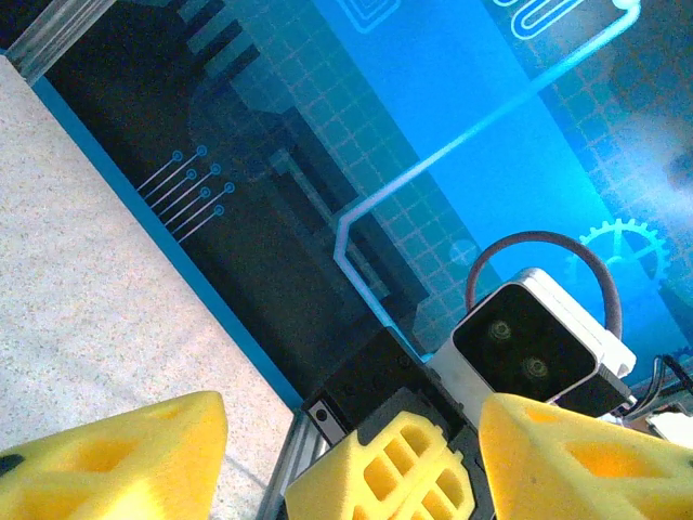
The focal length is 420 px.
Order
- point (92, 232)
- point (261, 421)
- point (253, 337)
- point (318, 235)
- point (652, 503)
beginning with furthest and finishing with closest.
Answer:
1. point (253, 337)
2. point (318, 235)
3. point (261, 421)
4. point (92, 232)
5. point (652, 503)

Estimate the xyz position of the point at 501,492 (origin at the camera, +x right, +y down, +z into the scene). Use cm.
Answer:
(3.1, 4.6, 8.2)

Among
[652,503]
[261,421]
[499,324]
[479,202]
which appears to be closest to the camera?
[652,503]

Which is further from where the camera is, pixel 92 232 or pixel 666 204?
pixel 666 204

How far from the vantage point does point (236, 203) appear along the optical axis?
710 mm

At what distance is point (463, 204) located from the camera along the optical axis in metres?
0.671

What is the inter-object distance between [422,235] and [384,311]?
14.7 cm

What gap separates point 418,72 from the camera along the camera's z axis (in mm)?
628

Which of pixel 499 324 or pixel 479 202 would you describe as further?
pixel 479 202

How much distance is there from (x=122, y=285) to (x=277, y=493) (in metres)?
0.340

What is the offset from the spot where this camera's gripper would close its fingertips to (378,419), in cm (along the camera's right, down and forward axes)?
(1.0, 2.1, 5.1)

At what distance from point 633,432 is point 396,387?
4.55 inches

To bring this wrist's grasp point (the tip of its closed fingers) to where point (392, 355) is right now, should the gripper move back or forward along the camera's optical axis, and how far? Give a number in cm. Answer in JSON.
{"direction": "forward", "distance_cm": 8.8}

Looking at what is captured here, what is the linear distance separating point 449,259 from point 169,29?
57.5cm

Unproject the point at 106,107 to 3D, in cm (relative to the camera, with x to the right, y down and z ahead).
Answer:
(-39.9, -25.2, 69.4)

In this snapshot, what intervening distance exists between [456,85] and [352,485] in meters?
0.622

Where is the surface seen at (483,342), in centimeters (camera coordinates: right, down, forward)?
(5.3, 3.3, 16.4)

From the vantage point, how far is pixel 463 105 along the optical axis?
0.632 metres

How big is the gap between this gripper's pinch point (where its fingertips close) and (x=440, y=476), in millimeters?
74

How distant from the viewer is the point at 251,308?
2.468 feet

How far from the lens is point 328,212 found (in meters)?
0.698

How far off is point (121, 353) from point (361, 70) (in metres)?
0.509

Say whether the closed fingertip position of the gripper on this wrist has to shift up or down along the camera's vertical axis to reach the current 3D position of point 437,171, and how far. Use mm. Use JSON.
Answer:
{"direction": "up", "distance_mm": 172}

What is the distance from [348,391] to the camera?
192 millimetres

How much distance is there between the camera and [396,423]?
14.6 cm

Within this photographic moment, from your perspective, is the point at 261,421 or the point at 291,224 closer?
the point at 261,421

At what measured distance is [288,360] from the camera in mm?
769
